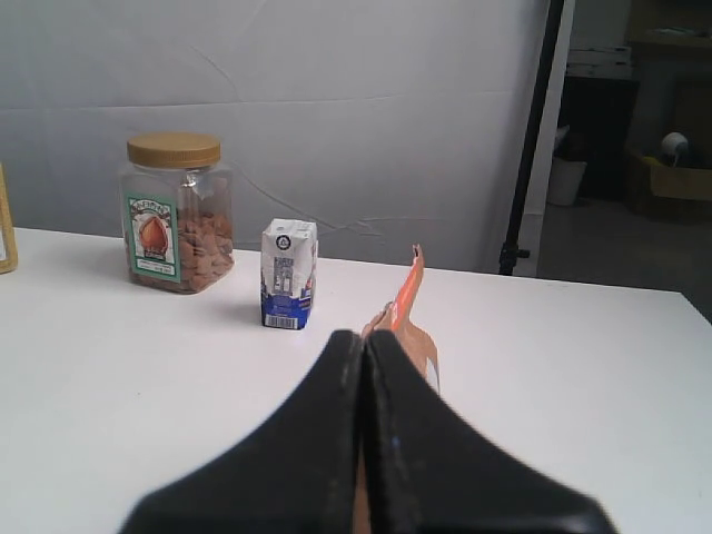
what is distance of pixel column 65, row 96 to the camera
Pixel column 65, row 96 sits about 0.929 meters away.
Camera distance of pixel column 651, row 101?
2.235 meters, roughly.
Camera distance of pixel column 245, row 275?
Approximately 0.674 meters.
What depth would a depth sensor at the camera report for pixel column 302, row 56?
0.897 meters or so.
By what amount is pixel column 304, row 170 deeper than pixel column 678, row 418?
Depth difference is 0.488 meters.
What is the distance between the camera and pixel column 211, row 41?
The camera is 0.896 meters from pixel column 211, row 41.
